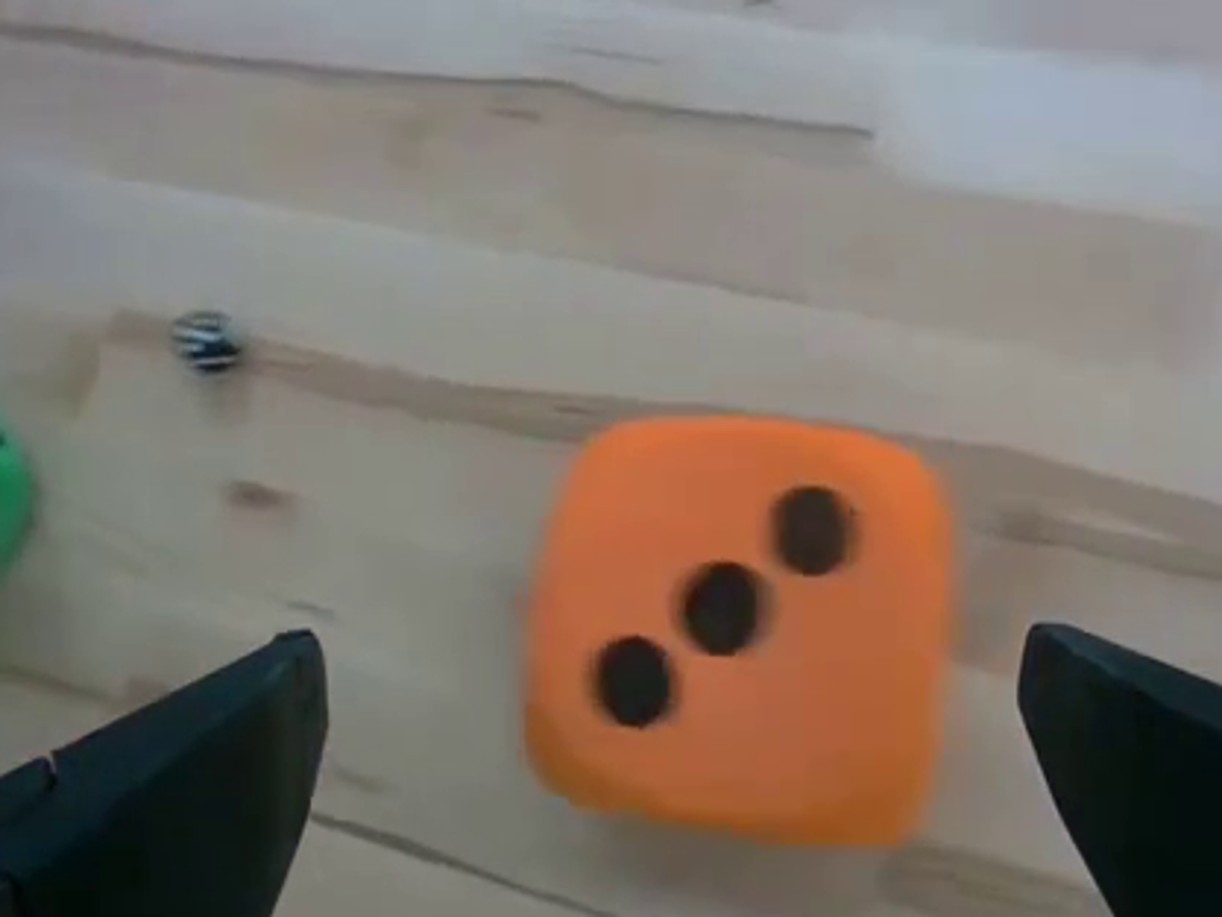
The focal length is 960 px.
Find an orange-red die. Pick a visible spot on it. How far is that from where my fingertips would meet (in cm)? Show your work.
Where the fingertips would meet: at (705, 684), depth ≈ 10.9 cm
Orange-red die: at (739, 634), depth ≈ 17.9 cm
Ahead = object depth - fingertip depth = 17.9 - 10.9 = 7.0 cm
Right of the fingertips ≈ 1.3 cm
Down from the fingertips ≈ 0.3 cm
Straight-line distance = sqrt(ahead^2 + right^2 + down^2) = sqrt(7.0^2 + 1.3^2 + 0.3^2) = 7.1 cm
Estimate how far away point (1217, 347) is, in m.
0.252
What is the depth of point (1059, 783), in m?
0.102
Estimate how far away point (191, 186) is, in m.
0.315
